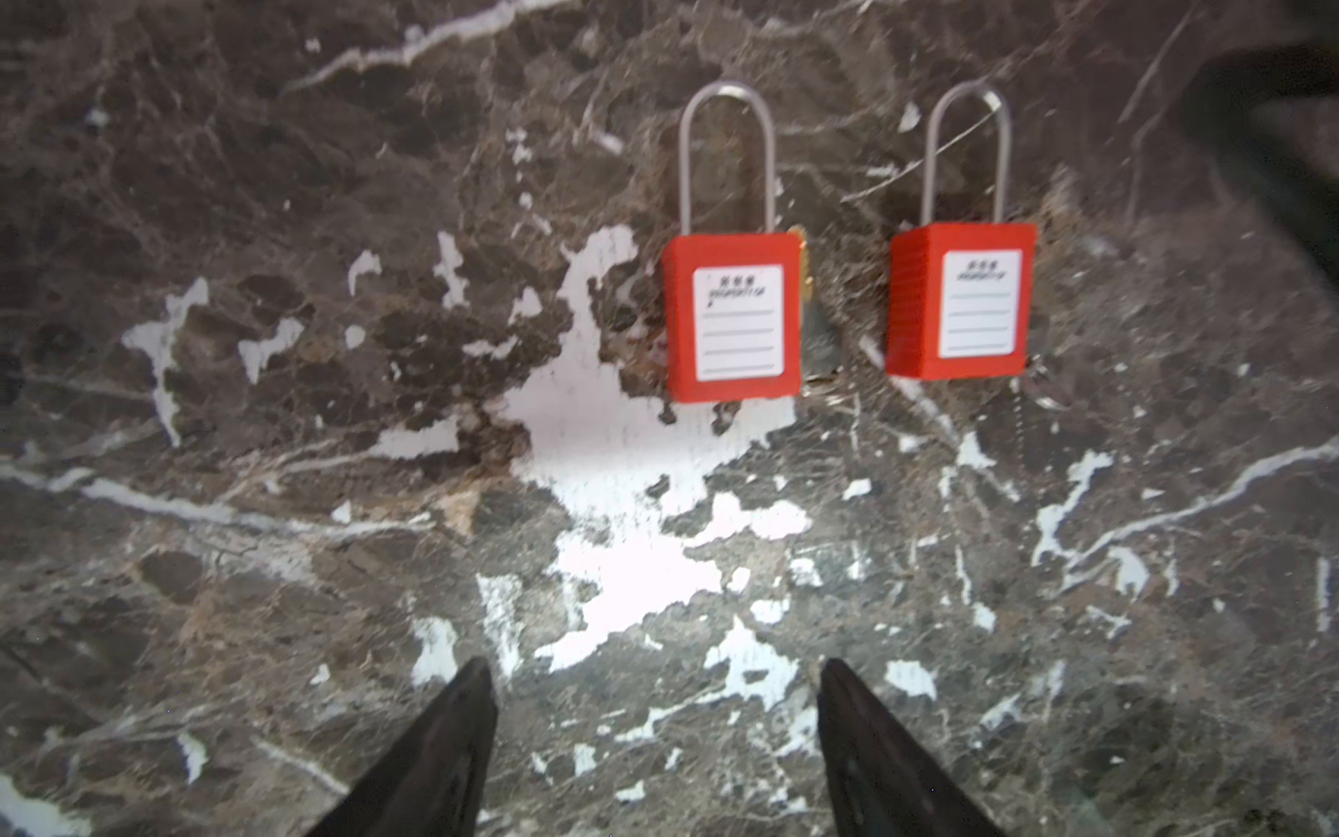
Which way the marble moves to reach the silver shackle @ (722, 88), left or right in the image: right.
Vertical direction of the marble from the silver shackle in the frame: down
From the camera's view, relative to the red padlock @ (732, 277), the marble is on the left.
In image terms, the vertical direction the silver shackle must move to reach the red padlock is down.
